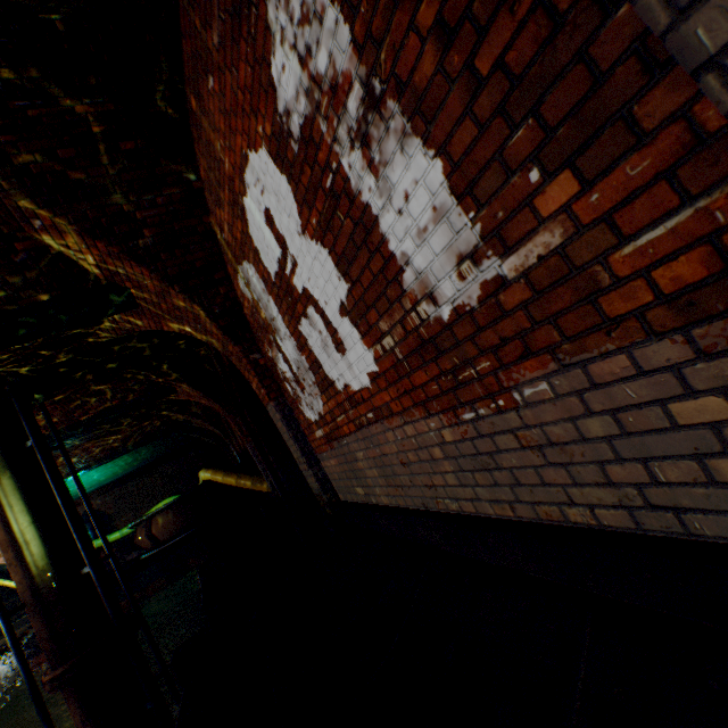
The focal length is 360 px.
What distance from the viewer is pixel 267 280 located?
3.50 metres

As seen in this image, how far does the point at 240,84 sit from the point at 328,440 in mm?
3191

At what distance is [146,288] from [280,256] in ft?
8.03

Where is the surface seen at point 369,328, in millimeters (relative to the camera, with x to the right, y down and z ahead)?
(32, -227, 2307)

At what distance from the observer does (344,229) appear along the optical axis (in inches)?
81.8

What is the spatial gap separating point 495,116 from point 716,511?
1372 millimetres

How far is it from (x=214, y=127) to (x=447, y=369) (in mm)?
2852

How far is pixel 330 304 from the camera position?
103 inches

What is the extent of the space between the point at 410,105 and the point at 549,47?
1.80 ft

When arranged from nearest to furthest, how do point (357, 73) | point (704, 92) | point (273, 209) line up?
point (704, 92) < point (357, 73) < point (273, 209)

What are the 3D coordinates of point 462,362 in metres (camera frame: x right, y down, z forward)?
(0.47, -0.01, 1.73)

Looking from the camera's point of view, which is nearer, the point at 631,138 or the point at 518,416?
the point at 631,138

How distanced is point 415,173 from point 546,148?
56cm

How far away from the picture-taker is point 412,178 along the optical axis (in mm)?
1513

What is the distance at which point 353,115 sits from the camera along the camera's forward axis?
1644mm

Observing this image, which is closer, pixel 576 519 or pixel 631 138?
pixel 631 138

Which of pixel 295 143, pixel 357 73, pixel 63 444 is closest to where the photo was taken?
pixel 357 73

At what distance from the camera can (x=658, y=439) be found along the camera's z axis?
114 centimetres

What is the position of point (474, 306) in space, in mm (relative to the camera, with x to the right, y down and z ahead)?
(464, -240, 1522)

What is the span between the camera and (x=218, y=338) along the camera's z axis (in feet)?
16.0

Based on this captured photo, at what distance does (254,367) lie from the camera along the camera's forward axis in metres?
4.74

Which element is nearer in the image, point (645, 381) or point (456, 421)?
point (645, 381)

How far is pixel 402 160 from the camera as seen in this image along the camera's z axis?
1.52m
